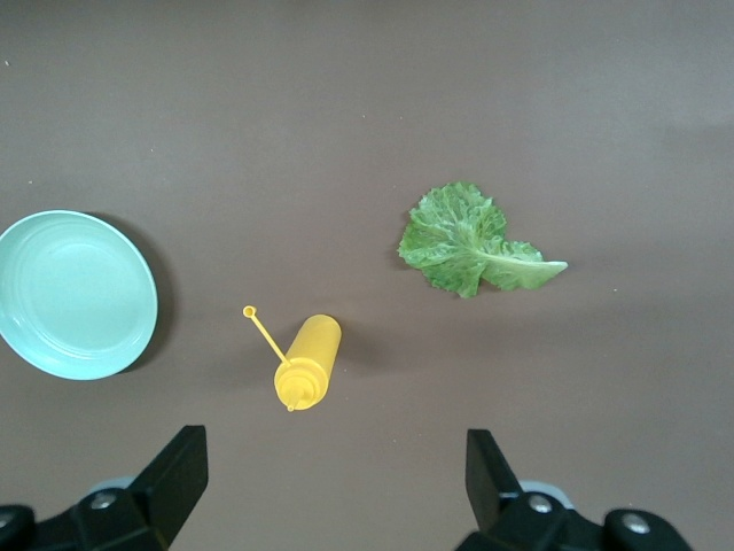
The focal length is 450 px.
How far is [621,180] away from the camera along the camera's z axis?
48.2cm

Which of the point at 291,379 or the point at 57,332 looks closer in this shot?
the point at 291,379

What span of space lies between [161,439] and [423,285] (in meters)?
0.39

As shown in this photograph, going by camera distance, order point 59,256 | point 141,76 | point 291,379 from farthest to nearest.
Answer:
point 59,256
point 141,76
point 291,379

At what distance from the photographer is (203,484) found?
0.15 meters

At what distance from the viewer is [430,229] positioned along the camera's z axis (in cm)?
48.3

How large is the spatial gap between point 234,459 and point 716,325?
0.60 meters

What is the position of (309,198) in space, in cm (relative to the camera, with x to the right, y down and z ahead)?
(-6.8, -8.9, 49.6)

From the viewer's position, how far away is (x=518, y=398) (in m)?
0.54

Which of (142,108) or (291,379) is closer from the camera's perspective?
(291,379)

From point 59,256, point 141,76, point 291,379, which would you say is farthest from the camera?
point 59,256

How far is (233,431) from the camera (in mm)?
558

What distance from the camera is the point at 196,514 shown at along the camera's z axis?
58.4cm

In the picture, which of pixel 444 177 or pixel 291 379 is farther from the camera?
pixel 444 177

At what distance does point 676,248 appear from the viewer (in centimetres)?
49.5

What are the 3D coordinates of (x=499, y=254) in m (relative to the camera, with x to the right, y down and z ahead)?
(0.141, -0.025, 0.482)

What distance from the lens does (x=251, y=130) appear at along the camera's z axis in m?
0.48

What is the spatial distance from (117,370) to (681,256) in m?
0.66

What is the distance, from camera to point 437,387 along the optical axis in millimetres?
537

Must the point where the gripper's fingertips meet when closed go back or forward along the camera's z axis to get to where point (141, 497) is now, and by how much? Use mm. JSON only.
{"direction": "back", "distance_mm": 51}

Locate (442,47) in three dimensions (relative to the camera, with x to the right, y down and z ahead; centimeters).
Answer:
(7.6, -24.0, 46.2)

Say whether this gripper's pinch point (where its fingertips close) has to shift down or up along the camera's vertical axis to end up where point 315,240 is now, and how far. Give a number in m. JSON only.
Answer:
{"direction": "up", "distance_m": 0.102}

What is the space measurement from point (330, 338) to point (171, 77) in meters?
0.33

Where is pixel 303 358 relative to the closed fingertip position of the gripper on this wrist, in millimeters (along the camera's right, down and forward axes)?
(-48, 12, 229)

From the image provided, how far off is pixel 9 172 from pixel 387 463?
56.2 centimetres

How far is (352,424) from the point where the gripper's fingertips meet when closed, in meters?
0.41

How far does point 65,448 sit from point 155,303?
253mm
